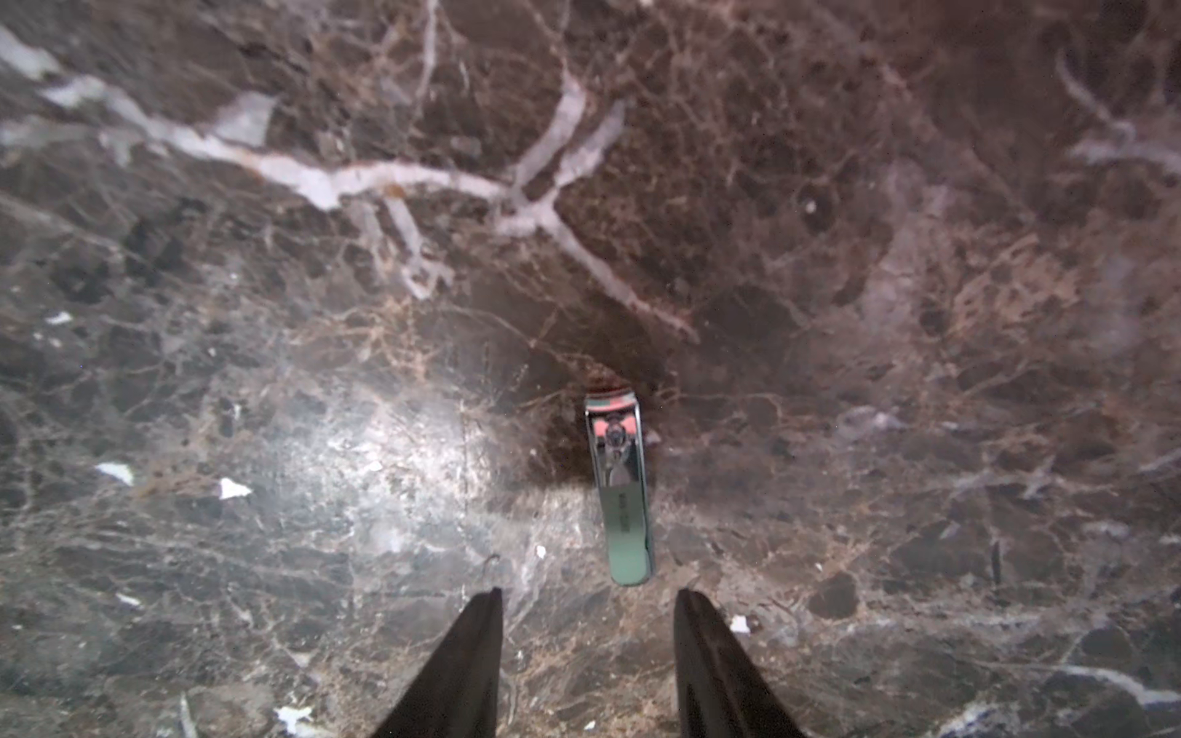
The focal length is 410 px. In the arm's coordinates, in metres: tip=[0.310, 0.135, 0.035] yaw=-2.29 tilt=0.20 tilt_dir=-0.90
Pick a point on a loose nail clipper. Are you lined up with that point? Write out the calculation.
Loose nail clipper: pixel (620, 491)
Spot straight below the gripper: (584, 544)
Offset right in the picture ≈ 0.009 m
Offset up in the picture ≈ 0.017 m
Picture right, in the arm's axes = (cos(yaw), sin(yaw)) = (cos(-2.29), sin(-2.29)) = (-0.659, -0.752)
Picture up, in the arm's axes = (-sin(yaw), cos(yaw)) = (0.752, -0.659)
Move = offset right × picture right + offset up × picture up = 0.009 × (-0.659, -0.752) + 0.017 × (0.752, -0.659) = (0.007, -0.018) m
Goal = tip + move = (0.310, 0.135) + (0.007, -0.018) = (0.317, 0.117) m
Distance to move = √(0.007² + (-0.018)²) = 0.019 m
Lined up (within 0.02 m)? 0.019 < 0.02, so yes
